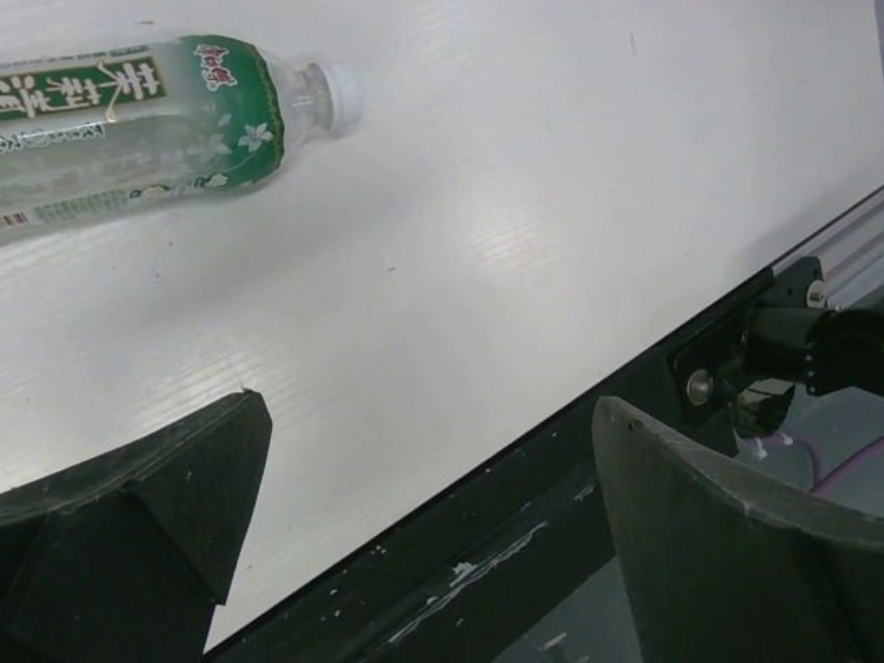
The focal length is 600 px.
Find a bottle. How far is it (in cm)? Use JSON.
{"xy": [2, 148], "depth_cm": 20.9}
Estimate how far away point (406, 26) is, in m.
0.34
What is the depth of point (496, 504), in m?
0.41
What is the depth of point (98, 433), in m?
0.29
